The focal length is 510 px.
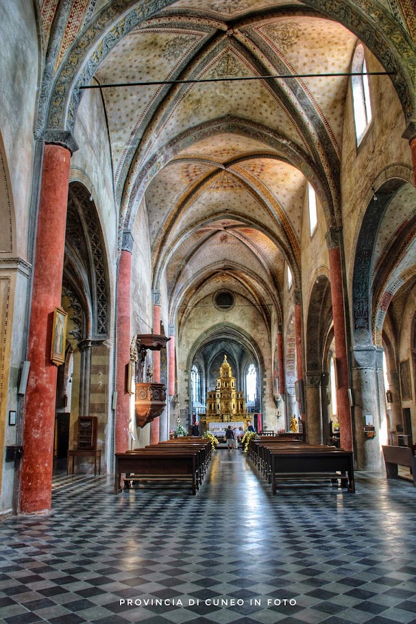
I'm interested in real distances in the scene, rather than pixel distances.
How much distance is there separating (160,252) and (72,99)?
1330cm

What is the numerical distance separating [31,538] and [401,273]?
525 inches

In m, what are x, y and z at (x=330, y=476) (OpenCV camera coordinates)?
(2.41, 3.23, 10.01)

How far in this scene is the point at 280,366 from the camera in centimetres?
2986

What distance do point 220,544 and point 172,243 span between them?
62.3ft

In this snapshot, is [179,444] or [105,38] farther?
[179,444]

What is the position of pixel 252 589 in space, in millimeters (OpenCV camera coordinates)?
(370, 2305, 4234)

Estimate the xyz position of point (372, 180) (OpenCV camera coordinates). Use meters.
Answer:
(4.16, -3.33, 12.88)

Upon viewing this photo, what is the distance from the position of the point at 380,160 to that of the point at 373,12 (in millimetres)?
3583

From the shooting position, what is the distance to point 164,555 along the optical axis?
5.34 meters

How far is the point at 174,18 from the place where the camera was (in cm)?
1244

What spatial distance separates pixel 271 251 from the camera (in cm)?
2862

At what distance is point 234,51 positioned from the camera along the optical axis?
45.7 feet

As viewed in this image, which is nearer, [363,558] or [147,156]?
[363,558]

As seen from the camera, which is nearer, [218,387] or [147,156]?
[147,156]

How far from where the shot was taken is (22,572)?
15.8ft

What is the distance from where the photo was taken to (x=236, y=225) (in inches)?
1062

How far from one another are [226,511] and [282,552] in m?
2.76

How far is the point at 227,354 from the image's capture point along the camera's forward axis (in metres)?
52.3

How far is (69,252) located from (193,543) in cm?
1002

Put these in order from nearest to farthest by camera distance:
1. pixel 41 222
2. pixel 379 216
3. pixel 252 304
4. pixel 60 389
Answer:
pixel 41 222 → pixel 379 216 → pixel 60 389 → pixel 252 304

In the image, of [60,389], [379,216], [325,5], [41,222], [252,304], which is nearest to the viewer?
[41,222]

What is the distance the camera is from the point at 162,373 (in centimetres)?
2897
